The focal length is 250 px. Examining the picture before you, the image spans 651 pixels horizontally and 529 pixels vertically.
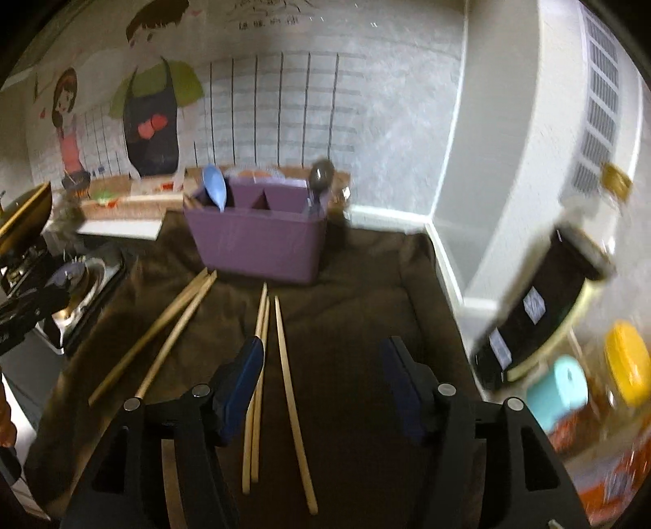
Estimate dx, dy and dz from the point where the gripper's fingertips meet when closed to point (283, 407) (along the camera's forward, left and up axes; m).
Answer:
(0.079, 0.039, -0.086)

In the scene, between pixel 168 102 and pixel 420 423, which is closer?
pixel 420 423

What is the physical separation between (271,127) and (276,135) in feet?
0.06

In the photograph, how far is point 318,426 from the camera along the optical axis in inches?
7.73

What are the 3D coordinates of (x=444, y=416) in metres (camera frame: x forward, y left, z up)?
(0.062, -0.037, -0.043)

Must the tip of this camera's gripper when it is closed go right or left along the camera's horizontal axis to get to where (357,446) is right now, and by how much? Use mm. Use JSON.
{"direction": "right", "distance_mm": 27}

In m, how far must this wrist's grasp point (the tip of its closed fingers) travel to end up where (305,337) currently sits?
0.14

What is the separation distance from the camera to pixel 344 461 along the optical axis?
0.17m

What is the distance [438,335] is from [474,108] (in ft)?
0.94

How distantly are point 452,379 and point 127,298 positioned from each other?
0.41m

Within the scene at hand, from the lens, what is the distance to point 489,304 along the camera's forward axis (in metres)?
0.25

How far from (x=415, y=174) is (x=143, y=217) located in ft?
1.88

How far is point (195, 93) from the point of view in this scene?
298mm

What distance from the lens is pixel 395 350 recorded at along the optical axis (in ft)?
0.32

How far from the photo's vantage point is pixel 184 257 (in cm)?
35.0

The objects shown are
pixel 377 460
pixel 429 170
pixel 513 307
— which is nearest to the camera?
pixel 377 460

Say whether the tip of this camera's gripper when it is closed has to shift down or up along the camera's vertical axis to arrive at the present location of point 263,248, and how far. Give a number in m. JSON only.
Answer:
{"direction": "up", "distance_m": 0.071}

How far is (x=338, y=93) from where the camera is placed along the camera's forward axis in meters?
0.29

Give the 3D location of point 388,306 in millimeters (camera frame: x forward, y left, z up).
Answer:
(301, -79, -37)

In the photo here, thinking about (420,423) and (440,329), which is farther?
(440,329)

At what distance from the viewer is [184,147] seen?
1.200ft

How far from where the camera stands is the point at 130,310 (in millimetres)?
262

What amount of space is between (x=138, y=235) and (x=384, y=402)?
531 mm

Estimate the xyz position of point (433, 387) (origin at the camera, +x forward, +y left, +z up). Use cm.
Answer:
(7.5, -3.8, -3.9)

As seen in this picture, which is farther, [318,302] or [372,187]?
[372,187]

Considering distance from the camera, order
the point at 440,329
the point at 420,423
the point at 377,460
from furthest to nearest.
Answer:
the point at 440,329 > the point at 377,460 > the point at 420,423

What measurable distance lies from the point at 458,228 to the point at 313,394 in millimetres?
269
